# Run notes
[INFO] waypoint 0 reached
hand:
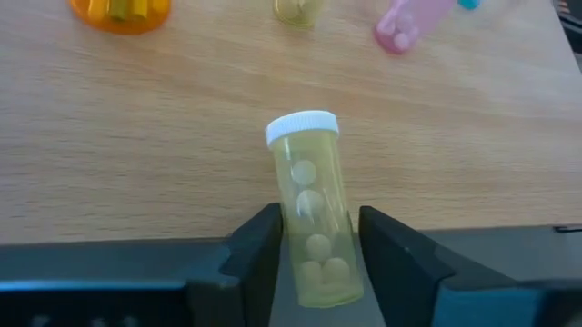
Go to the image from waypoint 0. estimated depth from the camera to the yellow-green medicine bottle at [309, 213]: 0.09 m.
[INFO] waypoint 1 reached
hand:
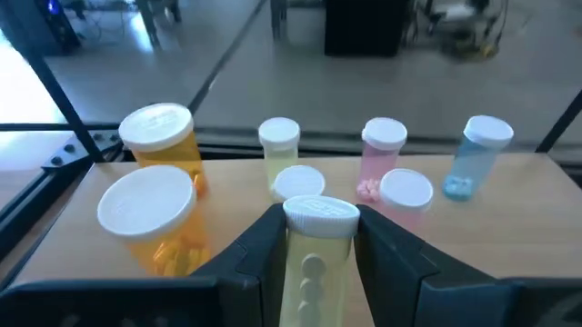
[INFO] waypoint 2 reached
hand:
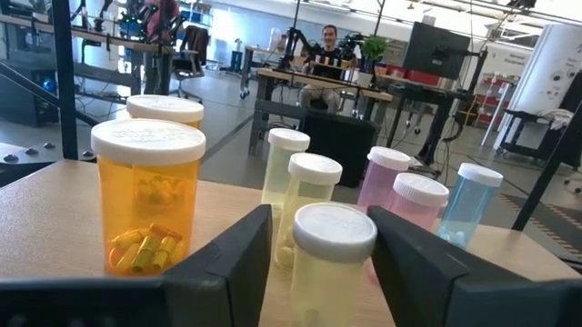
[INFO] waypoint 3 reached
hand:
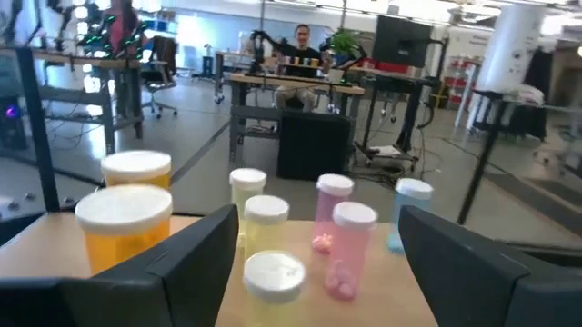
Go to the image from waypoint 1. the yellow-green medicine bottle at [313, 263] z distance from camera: 0.10 m.
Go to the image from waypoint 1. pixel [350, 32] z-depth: 2.28 m.
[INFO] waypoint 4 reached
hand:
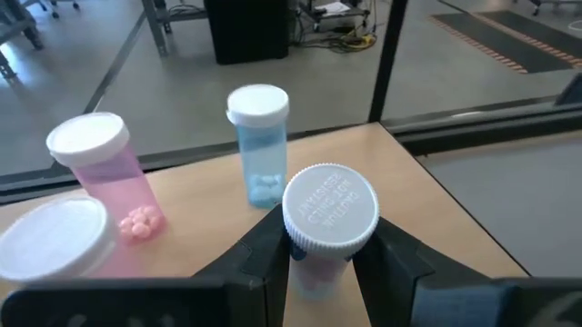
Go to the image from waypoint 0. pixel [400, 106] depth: 0.14 m.
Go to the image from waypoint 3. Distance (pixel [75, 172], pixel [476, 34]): 4.98 m.
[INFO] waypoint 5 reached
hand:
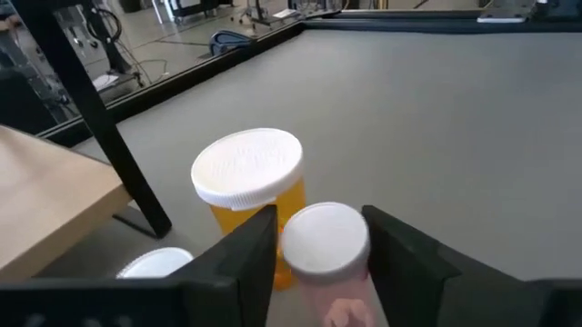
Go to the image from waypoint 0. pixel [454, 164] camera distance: 0.14 m.
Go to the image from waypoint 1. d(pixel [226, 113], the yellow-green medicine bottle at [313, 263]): 1.83 m.
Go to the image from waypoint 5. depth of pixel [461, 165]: 0.19 m.
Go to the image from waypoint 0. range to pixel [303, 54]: 0.14 m.
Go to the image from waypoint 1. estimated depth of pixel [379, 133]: 0.19 m.
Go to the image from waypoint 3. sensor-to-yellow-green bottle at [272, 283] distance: 0.12 m.
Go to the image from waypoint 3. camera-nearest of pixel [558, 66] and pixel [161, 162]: Pixel [161, 162].
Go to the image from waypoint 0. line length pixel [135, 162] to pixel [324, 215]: 0.07 m.
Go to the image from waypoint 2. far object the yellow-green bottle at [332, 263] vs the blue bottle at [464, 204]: The blue bottle.
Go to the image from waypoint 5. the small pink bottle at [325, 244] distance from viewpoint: 0.08 m.
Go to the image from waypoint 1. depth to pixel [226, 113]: 1.85 m.
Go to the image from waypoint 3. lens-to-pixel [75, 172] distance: 2.25 m.
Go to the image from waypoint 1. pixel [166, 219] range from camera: 0.14 m.
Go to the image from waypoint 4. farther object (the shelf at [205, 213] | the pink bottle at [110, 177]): The shelf.
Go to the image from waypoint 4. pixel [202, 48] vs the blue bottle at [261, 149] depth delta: 2.44 m.
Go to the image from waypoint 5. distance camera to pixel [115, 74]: 2.94 m.
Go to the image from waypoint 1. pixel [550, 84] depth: 2.02 m.
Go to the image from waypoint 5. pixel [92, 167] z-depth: 0.17 m.
